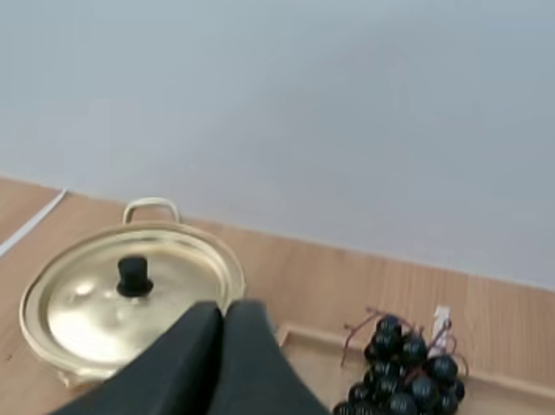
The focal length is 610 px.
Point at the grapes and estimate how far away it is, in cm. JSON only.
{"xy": [405, 393], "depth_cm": 41.3}
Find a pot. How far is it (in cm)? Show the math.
Position in the image: (104, 307)
Edge pixels: (28, 345), (218, 239)
Apparent span = √((218 - 28)² + (345 - 239)²) = 218 px
True span ≈ 17.0 cm
Depth = focal length × true span / apparent span = 610 × 17.0 / 218 = 47.6 cm
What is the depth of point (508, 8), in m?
0.480
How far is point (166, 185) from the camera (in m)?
0.679
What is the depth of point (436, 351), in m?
0.457
